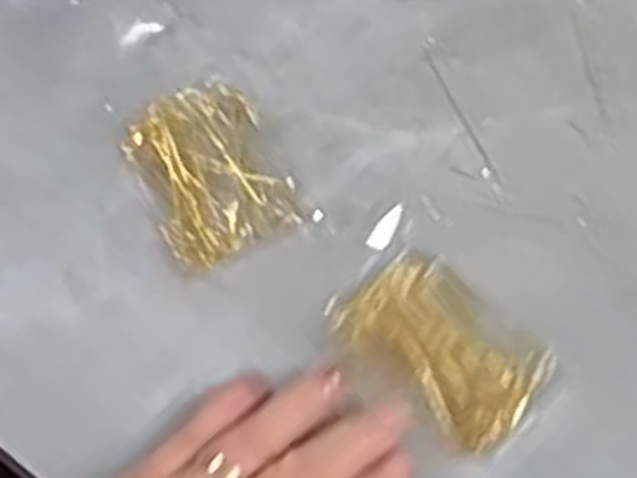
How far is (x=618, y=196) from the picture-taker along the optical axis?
430 mm

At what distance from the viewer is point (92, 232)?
1.330ft

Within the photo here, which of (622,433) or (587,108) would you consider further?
(587,108)

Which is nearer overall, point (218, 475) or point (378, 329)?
point (218, 475)

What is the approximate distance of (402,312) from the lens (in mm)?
391

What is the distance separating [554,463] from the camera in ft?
1.275

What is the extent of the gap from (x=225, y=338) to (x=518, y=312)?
0.108 metres

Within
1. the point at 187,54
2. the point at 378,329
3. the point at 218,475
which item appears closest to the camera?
the point at 218,475

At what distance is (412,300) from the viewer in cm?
39.3

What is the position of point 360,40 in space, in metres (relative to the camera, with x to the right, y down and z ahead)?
(0.017, -0.081, 0.447)

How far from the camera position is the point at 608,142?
1.433 feet

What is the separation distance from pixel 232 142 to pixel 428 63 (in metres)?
0.087

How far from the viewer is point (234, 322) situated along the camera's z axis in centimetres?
40.2

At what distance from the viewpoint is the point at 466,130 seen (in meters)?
0.434

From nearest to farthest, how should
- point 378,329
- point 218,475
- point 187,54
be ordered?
1. point 218,475
2. point 378,329
3. point 187,54

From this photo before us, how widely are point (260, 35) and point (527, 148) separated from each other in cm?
11.6

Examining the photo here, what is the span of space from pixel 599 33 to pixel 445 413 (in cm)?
17.8

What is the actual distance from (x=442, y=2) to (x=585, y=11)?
59 mm

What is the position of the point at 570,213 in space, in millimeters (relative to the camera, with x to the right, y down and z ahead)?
(95, -9, 425)

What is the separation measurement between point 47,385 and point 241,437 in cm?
7.7

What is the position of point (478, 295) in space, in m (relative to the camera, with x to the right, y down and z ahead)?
(0.058, 0.021, 0.403)

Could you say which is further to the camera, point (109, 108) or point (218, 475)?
point (109, 108)

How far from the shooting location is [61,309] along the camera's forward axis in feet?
1.292
